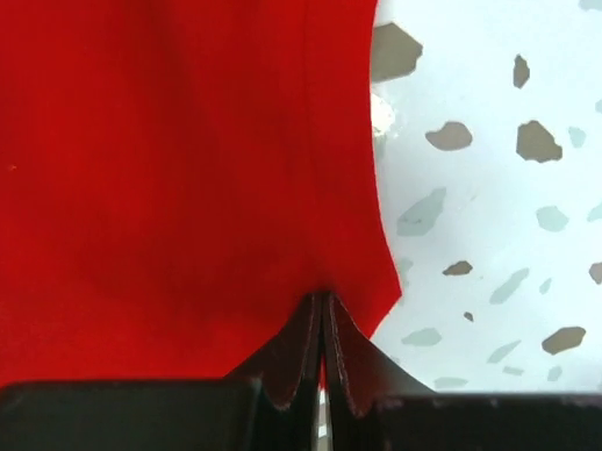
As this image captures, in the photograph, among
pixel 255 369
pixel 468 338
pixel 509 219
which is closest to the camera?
pixel 255 369

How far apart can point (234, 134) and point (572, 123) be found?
10.0cm

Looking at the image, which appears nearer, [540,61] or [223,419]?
[223,419]

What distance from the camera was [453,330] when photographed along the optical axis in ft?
0.554

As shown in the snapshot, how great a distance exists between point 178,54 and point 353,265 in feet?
0.254

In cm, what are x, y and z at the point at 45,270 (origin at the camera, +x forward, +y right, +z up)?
(13.5, -7.3, -1.3)

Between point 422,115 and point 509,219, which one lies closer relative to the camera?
point 422,115

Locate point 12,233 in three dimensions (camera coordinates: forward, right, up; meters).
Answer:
(0.128, -0.079, -0.002)

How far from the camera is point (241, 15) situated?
0.359ft

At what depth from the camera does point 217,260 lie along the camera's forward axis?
5.49 inches

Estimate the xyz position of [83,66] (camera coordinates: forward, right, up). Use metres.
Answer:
(0.111, -0.051, 0.037)

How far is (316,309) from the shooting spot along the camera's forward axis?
12.1cm

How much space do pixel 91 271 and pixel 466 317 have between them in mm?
129

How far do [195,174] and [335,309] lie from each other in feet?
0.172

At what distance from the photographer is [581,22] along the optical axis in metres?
0.120

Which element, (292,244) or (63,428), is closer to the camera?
(63,428)

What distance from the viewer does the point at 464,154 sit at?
13.5cm

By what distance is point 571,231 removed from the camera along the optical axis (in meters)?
0.153

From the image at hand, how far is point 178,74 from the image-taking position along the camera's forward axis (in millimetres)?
114

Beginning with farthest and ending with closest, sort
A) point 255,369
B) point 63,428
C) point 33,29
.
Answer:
point 33,29, point 255,369, point 63,428

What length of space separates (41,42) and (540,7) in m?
0.123

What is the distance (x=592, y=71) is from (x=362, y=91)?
6.8 centimetres

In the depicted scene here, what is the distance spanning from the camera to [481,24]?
0.118m
